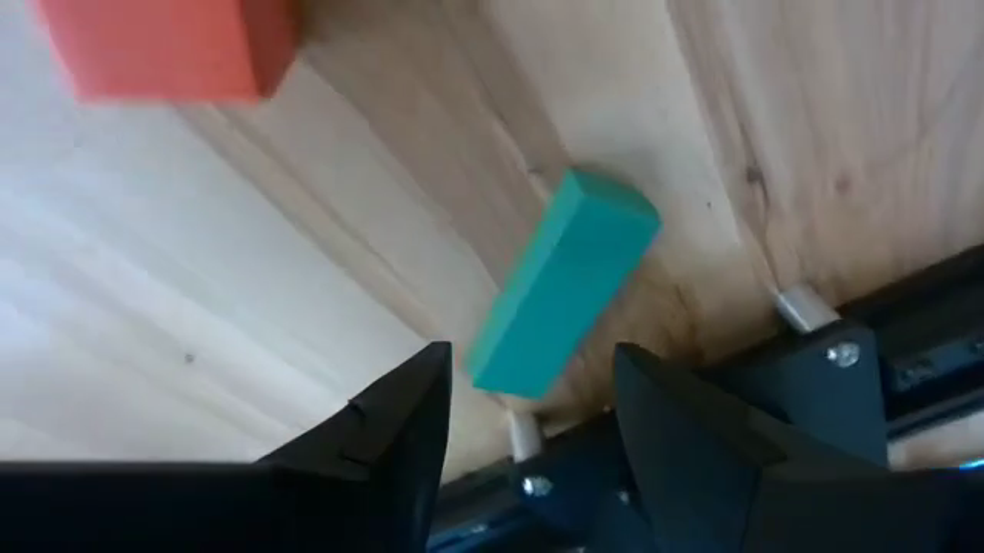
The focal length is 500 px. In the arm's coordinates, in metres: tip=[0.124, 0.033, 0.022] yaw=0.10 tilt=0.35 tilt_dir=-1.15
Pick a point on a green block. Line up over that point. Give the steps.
Green block: at (560, 283)
Spot straight below the gripper: (520, 284)
Error right in the picture ≈ 0.010 m
Error up in the picture ≈ 0.001 m
Picture right, in the arm's axes = (cos(yaw), sin(yaw)) = (cos(0.10), sin(0.10)) = (0.995, 0.100)
Picture up, in the arm's axes = (-sin(yaw), cos(yaw)) = (-0.100, 0.995)
Move = error right × picture right + error up × picture up = 0.010 × (0.995, 0.100) + 0.001 × (-0.100, 0.995) = (0.010, 0.002) m
New position = tip + move = (0.124, 0.033) + (0.010, 0.002) = (0.134, 0.035) m
Length of the move = √(0.010² + 0.002²) = 0.010 m
Lined up to begin with (within 0.02 m)? 0.010 < 0.02, so yes
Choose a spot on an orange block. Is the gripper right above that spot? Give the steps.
Orange block: at (160, 45)
Spot straight below the gripper: (520, 284)
Error right in the picture ≈ -0.056 m
Error up in the picture ≈ 0.067 m
Picture right, in the arm's axes = (cos(yaw), sin(yaw)) = (cos(0.10), sin(0.10)) = (0.995, 0.100)
Picture up, in the arm's axes = (-sin(yaw), cos(yaw)) = (-0.100, 0.995)
Move = error right × picture right + error up × picture up = -0.056 × (0.995, 0.100) + 0.067 × (-0.100, 0.995) = (-0.062, 0.061) m
New position = tip + move = (0.124, 0.033) + (-0.062, 0.061) = (0.062, 0.094) m
Length of the move = √((-0.062)² + 0.061²) = 0.087 m
Lined up (within 0.02 m)? 0.087 ≥ 0.02, so no
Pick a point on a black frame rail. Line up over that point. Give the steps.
Black frame rail: at (861, 383)
Spot straight below the gripper: (520, 284)
Error right in the picture ≈ 0.110 m
Error up in the picture ≈ -0.043 m
Picture right, in the arm's axes = (cos(yaw), sin(yaw)) = (cos(0.10), sin(0.10)) = (0.995, 0.100)
Picture up, in the arm's axes = (-sin(yaw), cos(yaw)) = (-0.100, 0.995)
Move = error right × picture right + error up × picture up = 0.110 × (0.995, 0.100) + (-0.043) × (-0.100, 0.995) = (0.114, -0.032) m
New position = tip + move = (0.124, 0.033) + (0.114, -0.032) = (0.238, 0.001) m
Length of the move = √(0.114² + (-0.032)²) = 0.118 m
Lined up to begin with (within 0.02 m)? 0.118 ≥ 0.02, so no
